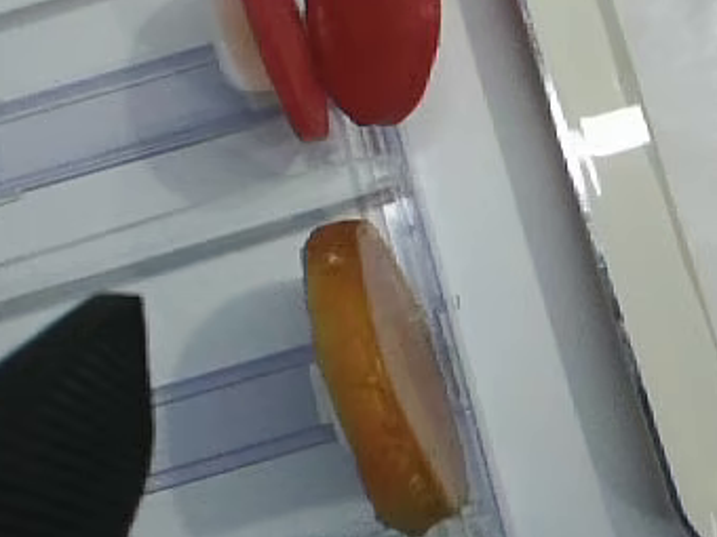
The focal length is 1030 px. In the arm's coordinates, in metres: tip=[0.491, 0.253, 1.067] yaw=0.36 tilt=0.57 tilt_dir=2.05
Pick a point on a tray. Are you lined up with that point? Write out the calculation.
Tray: at (13, 133)
Where the gripper would land: (497, 339)
Offset right in the picture ≈ -0.184 m
Offset up in the picture ≈ 0.079 m
Picture right, in the arm's axes = (cos(yaw), sin(yaw)) = (cos(0.36), sin(0.36)) = (0.936, 0.352)
Picture up, in the arm's axes = (-sin(yaw), cos(yaw)) = (-0.352, 0.936)
Move = offset right * picture right + offset up * picture up = -0.184 * (0.936, 0.352) + 0.079 * (-0.352, 0.936) = (-0.200, 0.009) m
New position = tip + move = (0.491, 0.253) + (-0.200, 0.009) = (0.291, 0.262) m
Distance to move = sqrt((-0.200)^2 + 0.009^2) = 0.200 m
Lined up (within 0.02 m)? 0.200 >= 0.02, so no
